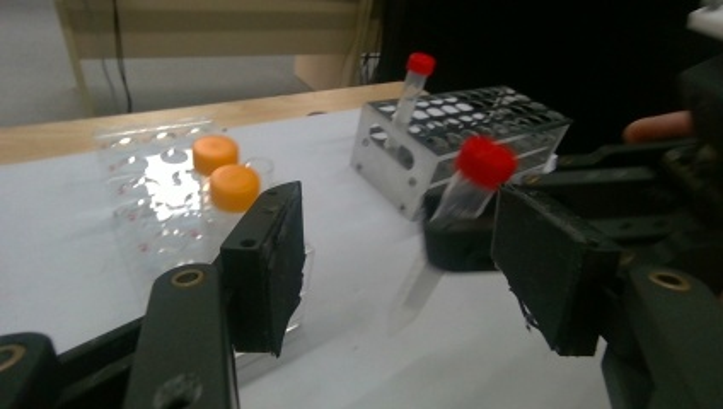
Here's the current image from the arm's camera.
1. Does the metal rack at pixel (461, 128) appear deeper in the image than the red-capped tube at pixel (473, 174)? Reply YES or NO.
YES.
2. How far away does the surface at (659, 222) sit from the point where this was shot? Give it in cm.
~13.4 cm.
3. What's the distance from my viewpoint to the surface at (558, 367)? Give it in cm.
~25.6 cm.
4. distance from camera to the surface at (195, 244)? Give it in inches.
~7.5 in.
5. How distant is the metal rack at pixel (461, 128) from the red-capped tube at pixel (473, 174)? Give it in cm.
~23.3 cm.
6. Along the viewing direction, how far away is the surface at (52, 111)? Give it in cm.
~155.4 cm.
